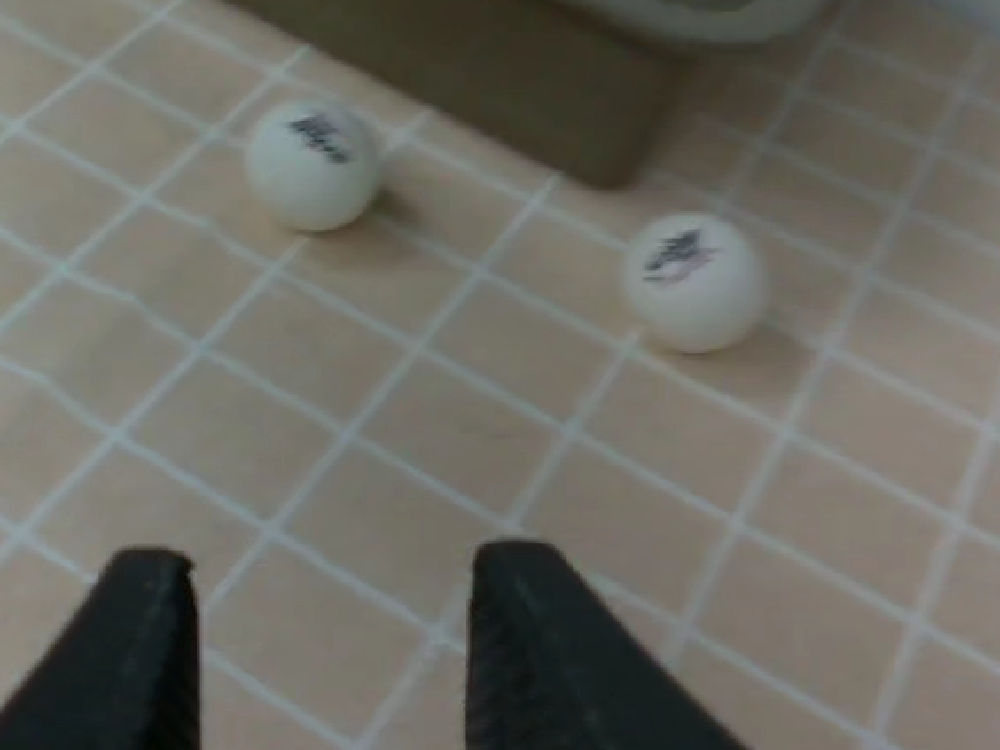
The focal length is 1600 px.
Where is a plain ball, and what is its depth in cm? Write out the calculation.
Position in the image: (690, 266)
Edges: (658, 220), (732, 343)
Size in the image = √((732 - 658)² + (343 - 220)²) = 144 px
Real size ≈ 4.0 cm
Depth = focal length × real size / size in the image = 1600 × 4.0 / 144 = 44.4 cm
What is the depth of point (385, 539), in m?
0.41
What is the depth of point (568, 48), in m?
0.47
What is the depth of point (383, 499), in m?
0.42
